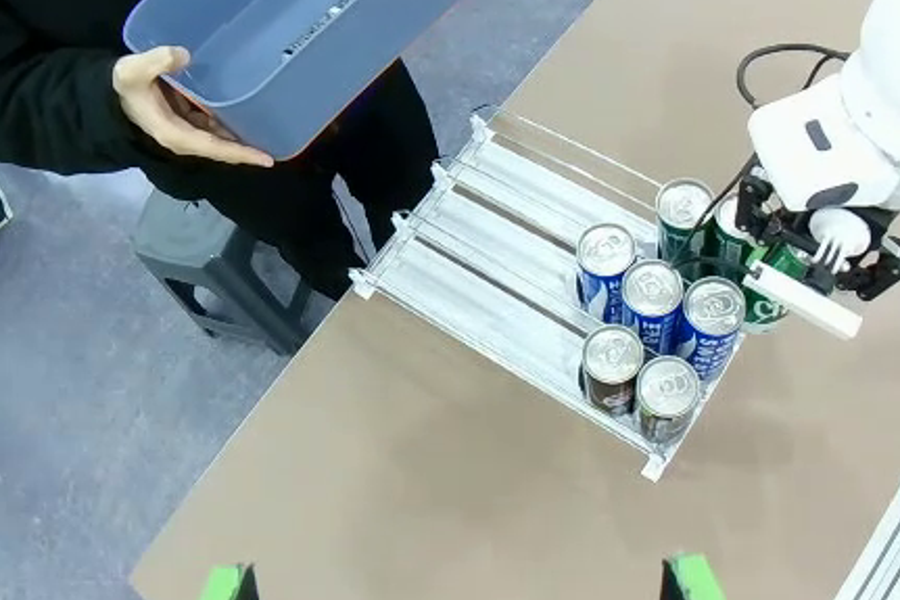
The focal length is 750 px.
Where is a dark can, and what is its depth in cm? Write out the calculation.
Position in the image: (614, 354)
Edge pixels: (582, 362), (635, 374)
Size in the image = √((635 - 582)² + (374 - 362)²) = 54 px
Actual size ≈ 4.5 cm
Distance = focal length × actual size / size in the image = 750 × 4.5 / 54 = 62.5 cm
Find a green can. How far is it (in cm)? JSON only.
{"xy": [683, 199], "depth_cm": 62.6}
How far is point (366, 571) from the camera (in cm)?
71.5
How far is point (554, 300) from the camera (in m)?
0.77
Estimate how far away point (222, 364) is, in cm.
184.9
